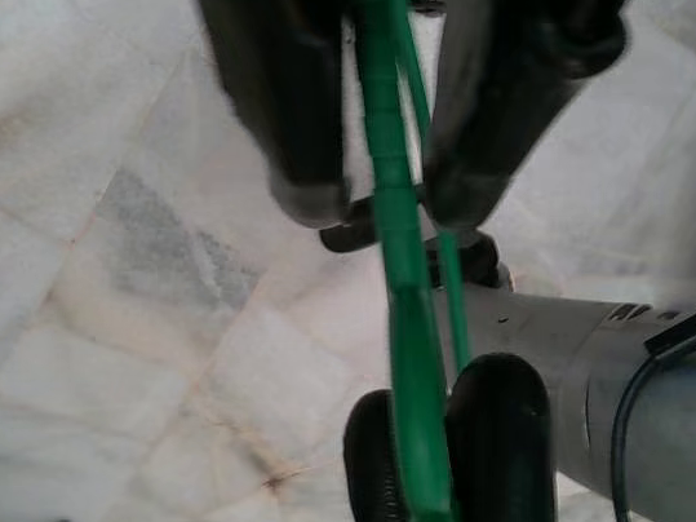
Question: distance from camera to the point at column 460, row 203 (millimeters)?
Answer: 93 millimeters

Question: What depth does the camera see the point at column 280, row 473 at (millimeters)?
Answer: 899 millimeters

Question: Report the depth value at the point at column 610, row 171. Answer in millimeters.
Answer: 839 millimeters

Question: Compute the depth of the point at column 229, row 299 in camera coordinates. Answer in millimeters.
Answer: 771 millimeters

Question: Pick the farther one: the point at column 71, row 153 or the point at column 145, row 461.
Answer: the point at column 145, row 461

